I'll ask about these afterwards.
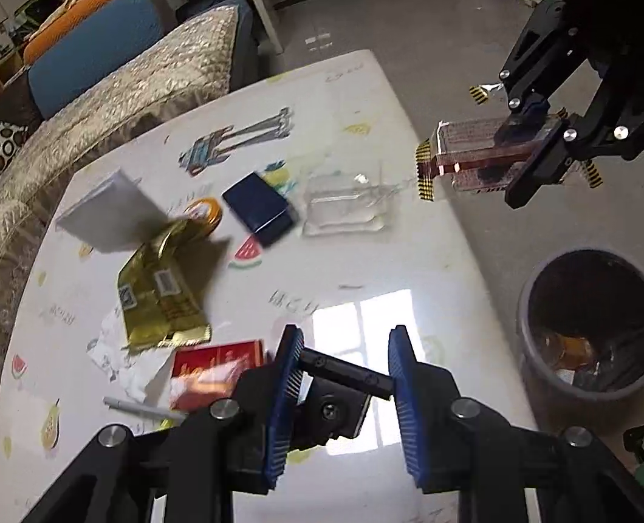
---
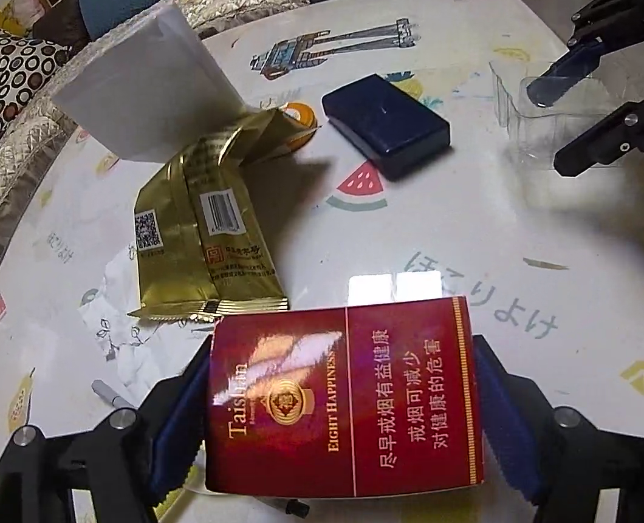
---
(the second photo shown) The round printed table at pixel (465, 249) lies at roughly 0.187 metres from the camera.
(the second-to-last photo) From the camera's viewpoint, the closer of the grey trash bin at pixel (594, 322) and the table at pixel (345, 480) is the table.
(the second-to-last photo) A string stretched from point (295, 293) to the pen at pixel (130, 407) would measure 0.204 metres.
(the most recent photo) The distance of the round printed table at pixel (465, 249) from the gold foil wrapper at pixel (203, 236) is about 0.140 metres.
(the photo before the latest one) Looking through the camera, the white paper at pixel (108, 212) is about 0.303 metres away.
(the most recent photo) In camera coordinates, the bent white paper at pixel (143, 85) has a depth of 0.167 metres.
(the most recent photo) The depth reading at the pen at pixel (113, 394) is 0.204 metres.
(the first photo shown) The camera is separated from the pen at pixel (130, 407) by 0.316 metres.
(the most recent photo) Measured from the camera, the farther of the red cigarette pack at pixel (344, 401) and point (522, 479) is the red cigarette pack at pixel (344, 401).
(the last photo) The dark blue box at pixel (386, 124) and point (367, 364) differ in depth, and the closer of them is point (367, 364).
